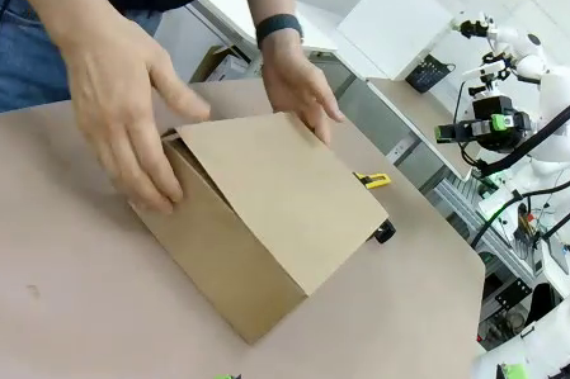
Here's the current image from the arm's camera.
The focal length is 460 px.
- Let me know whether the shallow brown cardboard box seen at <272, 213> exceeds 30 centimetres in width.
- no
